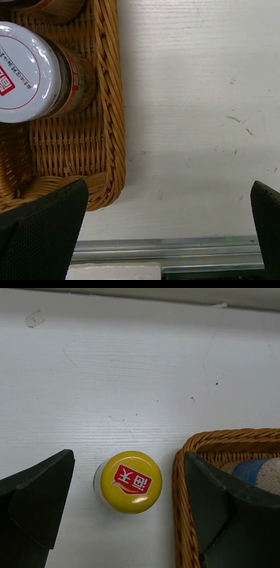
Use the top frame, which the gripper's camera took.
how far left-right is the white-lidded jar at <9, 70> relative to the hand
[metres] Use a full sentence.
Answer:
Taken left-right from the claw, the white-lidded jar at <9, 70> is located 0.099 metres to the left.
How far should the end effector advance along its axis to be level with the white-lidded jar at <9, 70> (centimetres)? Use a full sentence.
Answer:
For the fingertips to be even with the white-lidded jar at <9, 70>, the arm must advance 6.4 centimetres.
